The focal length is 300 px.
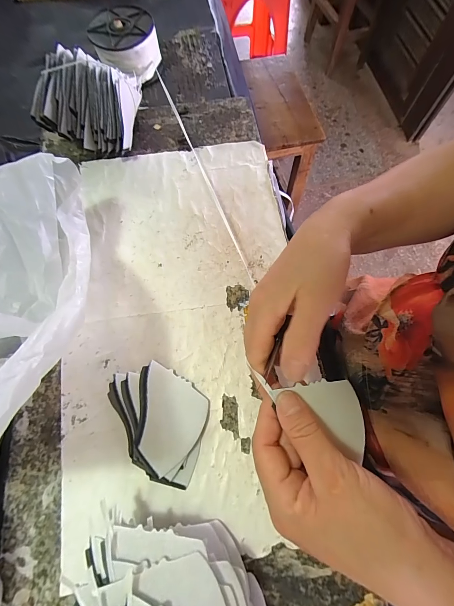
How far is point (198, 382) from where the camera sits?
0.29 metres

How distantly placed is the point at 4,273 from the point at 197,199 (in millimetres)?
218

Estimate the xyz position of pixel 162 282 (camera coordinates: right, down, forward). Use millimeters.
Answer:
(-71, -23, 326)

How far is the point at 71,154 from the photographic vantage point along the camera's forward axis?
0.40m

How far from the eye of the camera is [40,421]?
27.4cm

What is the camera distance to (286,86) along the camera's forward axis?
0.76 m

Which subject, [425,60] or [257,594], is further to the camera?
[425,60]

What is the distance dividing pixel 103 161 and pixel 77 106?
62 millimetres

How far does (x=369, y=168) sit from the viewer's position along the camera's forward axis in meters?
1.33

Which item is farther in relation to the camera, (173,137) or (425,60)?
(425,60)

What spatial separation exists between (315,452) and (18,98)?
637 mm

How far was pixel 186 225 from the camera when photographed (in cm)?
35.2

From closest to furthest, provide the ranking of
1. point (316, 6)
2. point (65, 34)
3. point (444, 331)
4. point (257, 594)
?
1. point (257, 594)
2. point (444, 331)
3. point (65, 34)
4. point (316, 6)

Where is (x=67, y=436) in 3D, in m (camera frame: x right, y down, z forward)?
(-0.146, 0.122, 0.269)

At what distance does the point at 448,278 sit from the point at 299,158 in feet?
2.02

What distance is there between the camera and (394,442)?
12.15 inches

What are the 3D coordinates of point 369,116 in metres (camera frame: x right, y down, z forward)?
(0.715, -0.935, 1.483)

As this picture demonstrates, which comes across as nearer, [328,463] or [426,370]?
[328,463]

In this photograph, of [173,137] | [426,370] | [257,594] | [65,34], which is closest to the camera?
[257,594]

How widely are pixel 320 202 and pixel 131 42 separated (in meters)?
1.03

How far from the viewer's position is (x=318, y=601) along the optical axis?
0.23 metres

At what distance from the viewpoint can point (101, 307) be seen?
317mm

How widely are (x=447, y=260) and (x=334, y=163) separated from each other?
4.179 feet
